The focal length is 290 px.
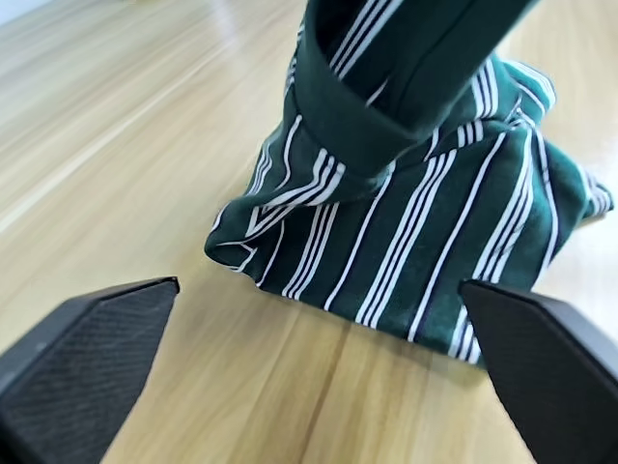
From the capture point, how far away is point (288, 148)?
0.10 meters

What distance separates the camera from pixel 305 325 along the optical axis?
5.06 inches

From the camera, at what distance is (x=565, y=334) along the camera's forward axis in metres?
0.06

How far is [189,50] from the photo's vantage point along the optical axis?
320mm

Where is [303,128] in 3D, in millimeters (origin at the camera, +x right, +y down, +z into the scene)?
(-3, -37, 86)

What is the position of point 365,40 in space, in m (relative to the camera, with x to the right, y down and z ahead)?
(0.012, -0.049, 0.068)

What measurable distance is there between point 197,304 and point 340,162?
0.10 meters

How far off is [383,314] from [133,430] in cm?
10.8

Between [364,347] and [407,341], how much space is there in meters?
0.02

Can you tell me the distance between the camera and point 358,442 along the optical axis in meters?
0.10

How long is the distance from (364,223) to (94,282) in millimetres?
143

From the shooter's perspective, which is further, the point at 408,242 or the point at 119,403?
the point at 408,242

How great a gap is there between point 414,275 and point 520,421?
70mm

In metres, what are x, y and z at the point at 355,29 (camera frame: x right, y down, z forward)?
(0.010, -0.051, 0.067)

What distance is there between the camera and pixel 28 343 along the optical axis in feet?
0.16

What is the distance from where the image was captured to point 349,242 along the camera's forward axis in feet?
0.45

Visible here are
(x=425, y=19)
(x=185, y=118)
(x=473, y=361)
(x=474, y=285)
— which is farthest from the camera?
(x=185, y=118)

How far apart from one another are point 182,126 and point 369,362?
8.89 inches

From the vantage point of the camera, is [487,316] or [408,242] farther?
[408,242]

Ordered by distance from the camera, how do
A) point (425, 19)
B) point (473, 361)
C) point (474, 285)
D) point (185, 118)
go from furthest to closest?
point (185, 118) → point (473, 361) → point (474, 285) → point (425, 19)

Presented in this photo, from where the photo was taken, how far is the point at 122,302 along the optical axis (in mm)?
65

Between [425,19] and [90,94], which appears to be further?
[90,94]

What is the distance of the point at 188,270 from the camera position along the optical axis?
5.97 inches
